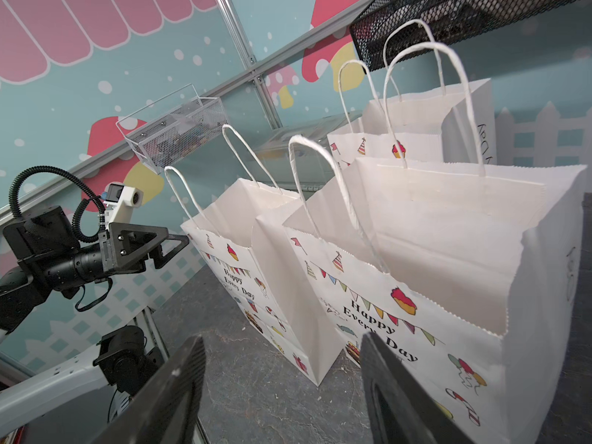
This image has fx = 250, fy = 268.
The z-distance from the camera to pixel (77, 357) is 44.4cm.
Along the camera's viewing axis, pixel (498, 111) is 51.4cm out.
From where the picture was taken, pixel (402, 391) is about 7.0cm away.
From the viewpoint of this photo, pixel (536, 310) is 16.8cm away.
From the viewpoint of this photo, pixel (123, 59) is 64.3cm away.
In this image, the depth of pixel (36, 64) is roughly 53.8cm.
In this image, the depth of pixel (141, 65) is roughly 67.2cm.
